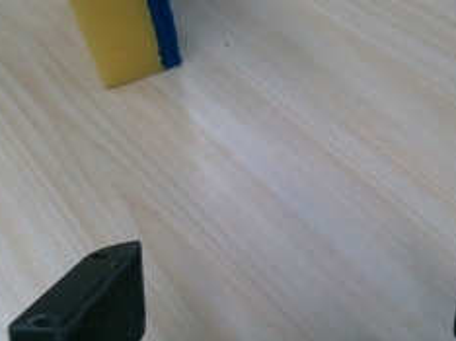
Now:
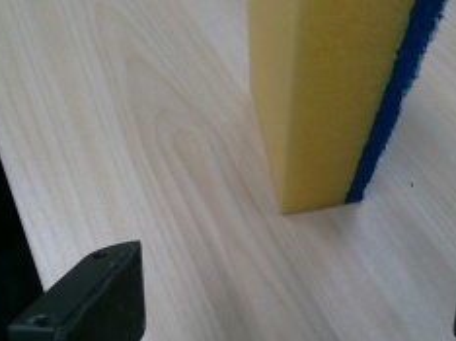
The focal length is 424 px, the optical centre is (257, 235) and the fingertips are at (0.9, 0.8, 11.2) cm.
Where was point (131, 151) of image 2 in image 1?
out of view
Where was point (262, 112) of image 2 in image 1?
out of view
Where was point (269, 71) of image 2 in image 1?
out of view
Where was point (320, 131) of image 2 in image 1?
out of view
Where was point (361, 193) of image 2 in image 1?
[178, 58]
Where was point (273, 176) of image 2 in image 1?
[93, 59]
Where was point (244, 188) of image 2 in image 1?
[68, 75]
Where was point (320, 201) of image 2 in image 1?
[140, 71]
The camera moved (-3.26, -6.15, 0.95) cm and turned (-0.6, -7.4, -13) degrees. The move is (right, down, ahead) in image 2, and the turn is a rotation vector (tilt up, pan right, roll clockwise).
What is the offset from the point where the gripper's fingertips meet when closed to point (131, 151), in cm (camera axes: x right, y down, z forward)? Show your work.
Same point in image 1: out of view, so can't triangulate
Estimated depth: about 17.6 cm
Right of the camera = (x - centre x) * depth / focal length = (131 - 257) * 17.6 / 424 = -5.2 cm
Down from the camera = (y - centre y) * depth / focal length = (151 - 235) * 17.6 / 424 = -3.5 cm
Offset = (right, down, depth) - fingertips = (-5.2, -3.5, 17.6) - (0.9, 0.8, 11.2) = (-6.1, -4.3, 6.4) cm
Between the fingers? no
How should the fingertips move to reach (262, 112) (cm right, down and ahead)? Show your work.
Same point in image 1: out of view, so can't triangulate
Estimated depth: about 16.4 cm
Right of the camera = (x - centre x) * depth / focal length = (262 - 257) * 16.4 / 424 = 0.2 cm
Down from the camera = (y - centre y) * depth / focal length = (112 - 235) * 16.4 / 424 = -4.8 cm
Offset = (right, down, depth) - fingertips = (0.2, -4.8, 16.4) - (0.9, 0.8, 11.2) = (-0.7, -5.6, 5.2) cm
Between the fingers? no
